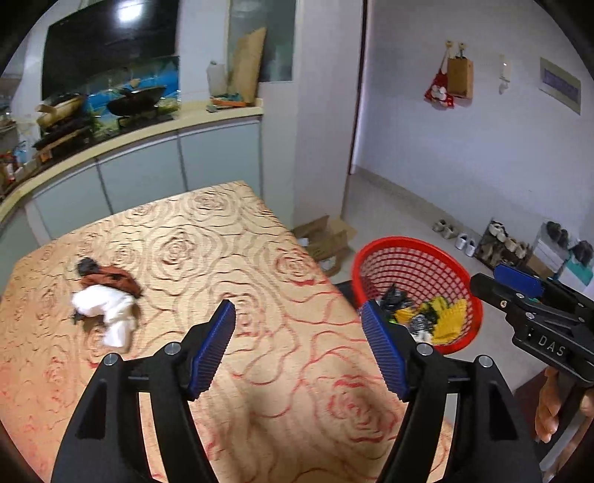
What's the camera depth reading for point [366, 121], in metres?
Answer:
1.974m
Between the cardboard box seen at [326, 237] and the brown scrap seen at [114, 280], which is further from where the shot was taken?
Answer:
the cardboard box
quick q: the yellow sponge seen at [451, 315] farther from cam than point [461, 173]? Write 1 for yes and 0 for no.
Answer:
0
